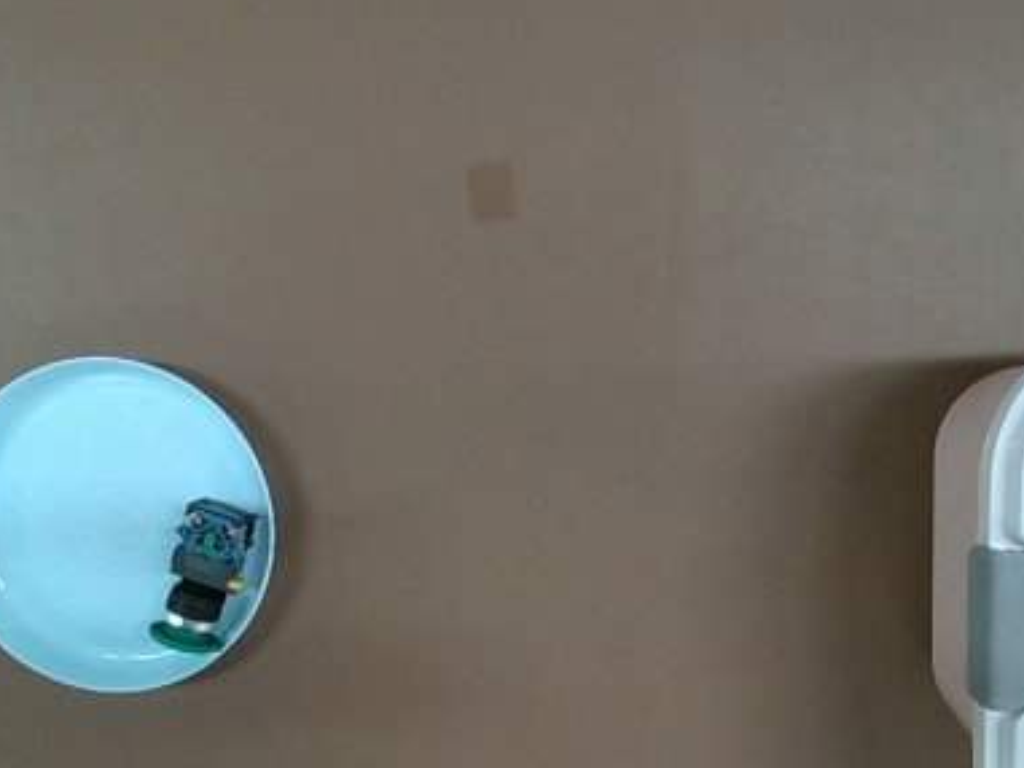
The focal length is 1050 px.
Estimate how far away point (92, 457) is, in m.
0.575
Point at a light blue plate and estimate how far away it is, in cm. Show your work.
Pixel: (73, 471)
Opposite edges: (107, 358), (107, 691)
Size in pixels = 691 − 358 = 333 px
True size ≈ 18.4 cm
Depth = focal length × true size / size in pixels = 1050 × 18.4 / 333 = 58.0 cm
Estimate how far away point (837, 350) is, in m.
0.545
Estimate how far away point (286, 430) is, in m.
0.569
